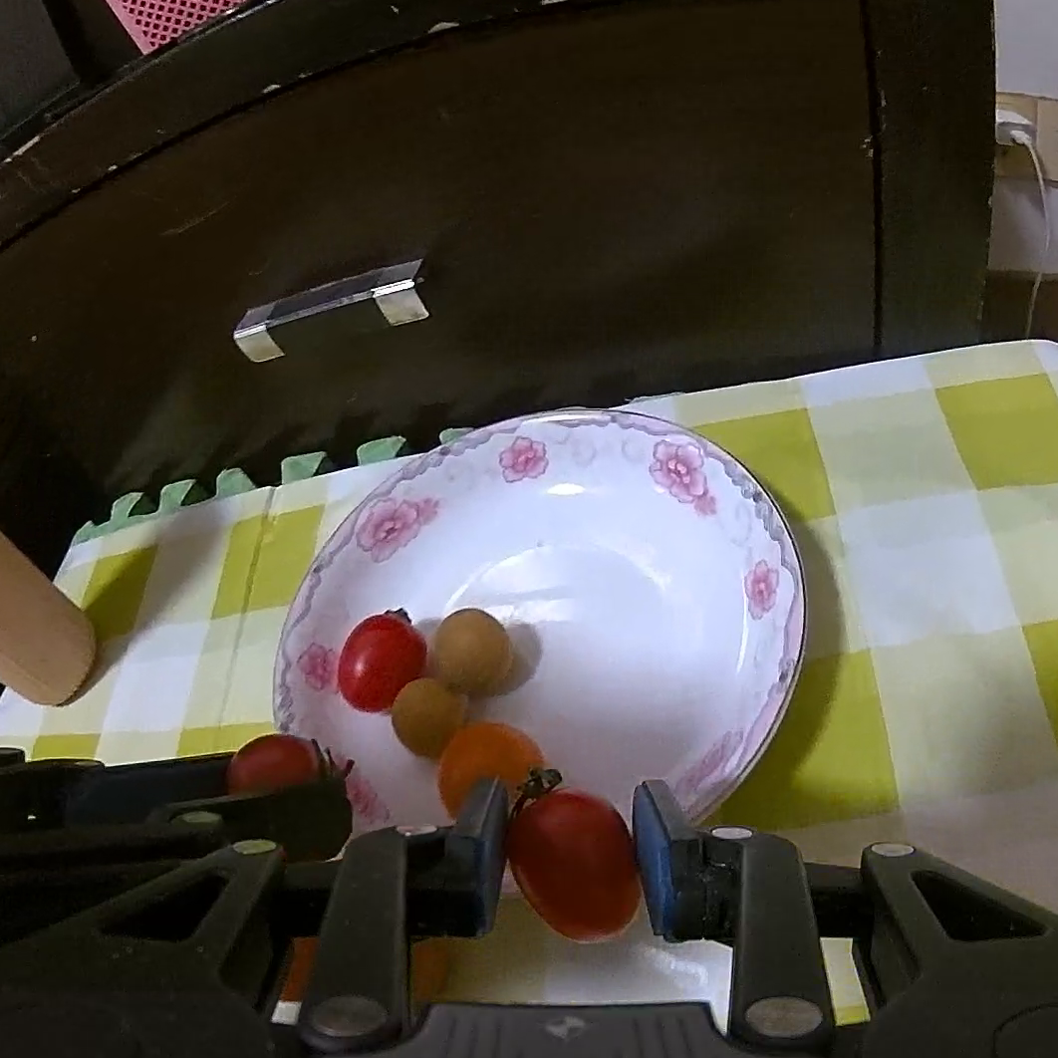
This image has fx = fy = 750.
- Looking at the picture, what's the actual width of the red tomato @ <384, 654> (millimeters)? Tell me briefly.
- Probably around 35 millimetres.
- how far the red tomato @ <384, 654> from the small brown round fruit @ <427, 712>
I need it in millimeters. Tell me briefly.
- About 27 millimetres.
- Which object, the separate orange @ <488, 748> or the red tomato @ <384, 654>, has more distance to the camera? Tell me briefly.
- The red tomato.
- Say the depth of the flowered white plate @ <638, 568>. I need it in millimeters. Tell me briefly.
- The camera is 266 millimetres from the flowered white plate @ <638, 568>.
